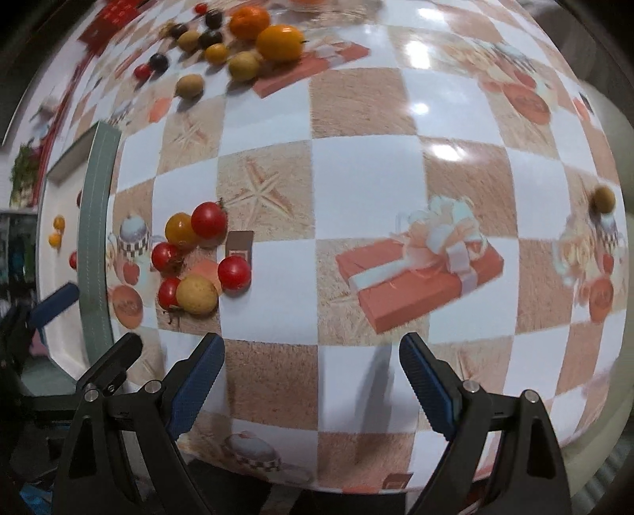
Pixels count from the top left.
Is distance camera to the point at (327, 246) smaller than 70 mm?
no
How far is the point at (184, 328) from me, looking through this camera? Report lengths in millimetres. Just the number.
163
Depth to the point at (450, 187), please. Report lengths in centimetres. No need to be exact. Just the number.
12
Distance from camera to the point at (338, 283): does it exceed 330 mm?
no
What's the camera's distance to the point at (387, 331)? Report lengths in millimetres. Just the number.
134
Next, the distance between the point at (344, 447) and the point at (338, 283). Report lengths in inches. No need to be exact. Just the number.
5
